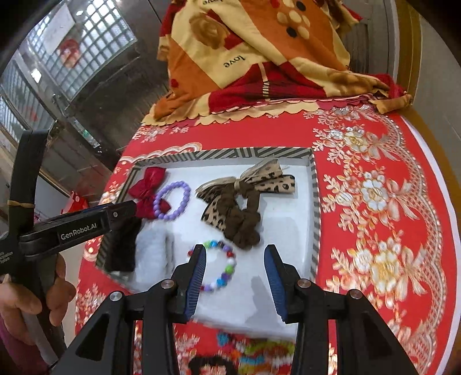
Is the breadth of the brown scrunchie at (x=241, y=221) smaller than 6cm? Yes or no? yes
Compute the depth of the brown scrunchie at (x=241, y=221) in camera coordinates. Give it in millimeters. Looks like 209mm.
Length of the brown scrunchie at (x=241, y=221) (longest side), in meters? Approximately 0.080m.
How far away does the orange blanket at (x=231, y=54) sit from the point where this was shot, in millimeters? It's roughly 345mm from the lens.
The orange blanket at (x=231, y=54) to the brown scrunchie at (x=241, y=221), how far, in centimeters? The distance is about 43.9cm.
